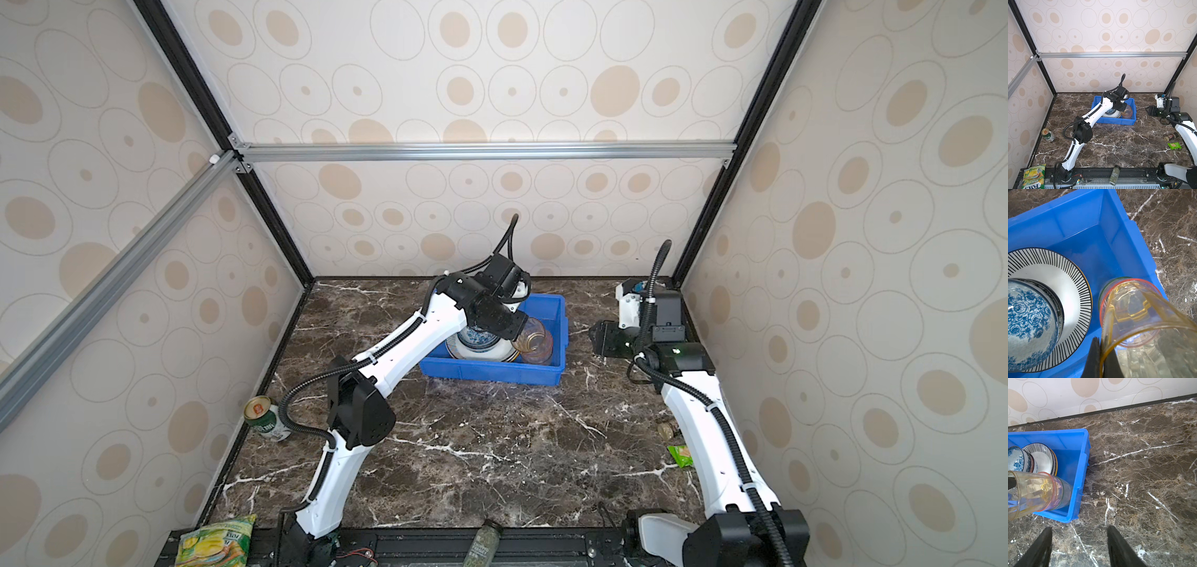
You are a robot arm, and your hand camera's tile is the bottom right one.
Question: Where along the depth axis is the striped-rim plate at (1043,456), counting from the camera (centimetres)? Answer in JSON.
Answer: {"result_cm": 36.1}

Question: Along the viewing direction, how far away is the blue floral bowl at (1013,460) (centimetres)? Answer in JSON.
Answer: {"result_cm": 30.5}

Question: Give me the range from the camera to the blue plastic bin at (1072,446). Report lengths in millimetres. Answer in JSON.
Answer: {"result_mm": 376}

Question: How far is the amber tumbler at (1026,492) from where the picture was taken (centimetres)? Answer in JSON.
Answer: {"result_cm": 15.6}

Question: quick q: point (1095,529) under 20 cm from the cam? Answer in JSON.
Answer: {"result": false}

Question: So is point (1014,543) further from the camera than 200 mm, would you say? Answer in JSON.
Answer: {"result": true}

